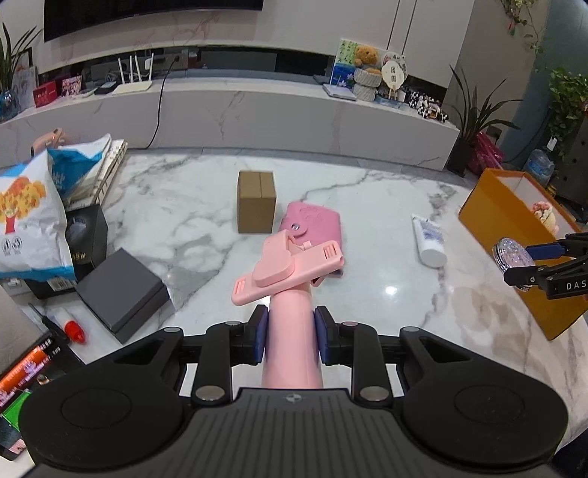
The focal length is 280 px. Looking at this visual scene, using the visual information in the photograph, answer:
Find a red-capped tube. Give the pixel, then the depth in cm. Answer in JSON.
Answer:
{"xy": [68, 326], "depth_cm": 19.1}

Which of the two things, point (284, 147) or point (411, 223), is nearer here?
point (411, 223)

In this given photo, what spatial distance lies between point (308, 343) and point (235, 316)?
0.529 feet

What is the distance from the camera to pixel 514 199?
13.13 inches

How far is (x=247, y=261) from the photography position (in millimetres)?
310

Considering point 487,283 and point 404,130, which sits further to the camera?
point 404,130

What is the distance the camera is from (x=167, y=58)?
1.073 meters

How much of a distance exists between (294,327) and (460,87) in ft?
6.069

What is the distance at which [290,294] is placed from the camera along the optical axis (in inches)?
5.39

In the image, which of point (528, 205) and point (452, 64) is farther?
point (452, 64)

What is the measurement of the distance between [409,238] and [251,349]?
34.8cm

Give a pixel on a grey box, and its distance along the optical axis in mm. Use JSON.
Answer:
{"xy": [123, 294], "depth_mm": 216}

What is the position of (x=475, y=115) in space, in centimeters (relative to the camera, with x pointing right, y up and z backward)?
(109.7, 75.5, -130.8)

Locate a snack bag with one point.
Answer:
[25, 216]

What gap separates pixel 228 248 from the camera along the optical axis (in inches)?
12.56

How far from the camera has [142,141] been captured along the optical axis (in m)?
1.144

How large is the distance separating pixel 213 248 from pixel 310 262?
0.199 meters

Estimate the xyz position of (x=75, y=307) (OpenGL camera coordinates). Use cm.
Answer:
(-23.1, -7.1, -22.3)

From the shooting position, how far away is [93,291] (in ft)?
0.686

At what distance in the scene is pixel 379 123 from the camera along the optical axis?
1.271m

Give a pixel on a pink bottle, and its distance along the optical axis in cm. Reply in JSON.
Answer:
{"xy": [290, 294], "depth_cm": 13.7}

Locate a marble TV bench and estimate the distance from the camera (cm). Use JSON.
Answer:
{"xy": [254, 110], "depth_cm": 115.6}
